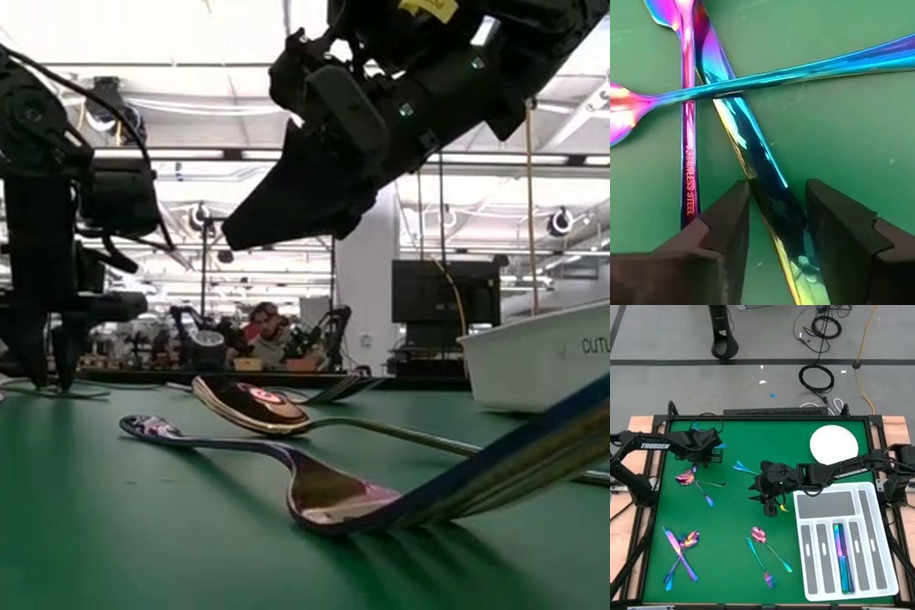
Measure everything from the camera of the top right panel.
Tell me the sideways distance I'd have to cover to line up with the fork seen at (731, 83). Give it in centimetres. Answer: Maybe 1.7 centimetres to the left.
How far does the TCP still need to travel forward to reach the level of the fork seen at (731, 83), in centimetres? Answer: 0.7 centimetres.
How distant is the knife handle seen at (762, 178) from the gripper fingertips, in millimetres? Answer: Distance is 11 millimetres.
